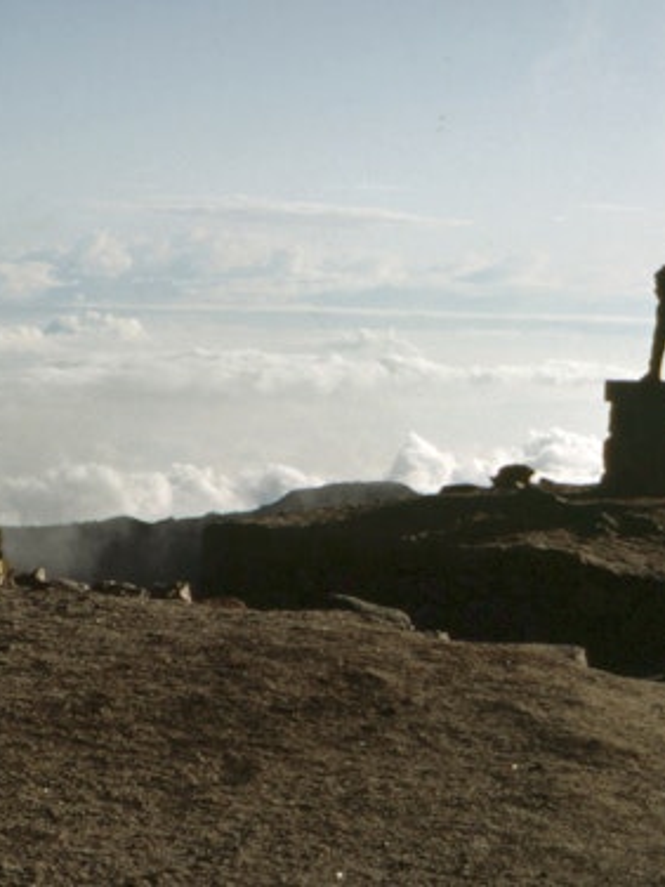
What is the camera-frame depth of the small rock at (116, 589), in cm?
1314.1
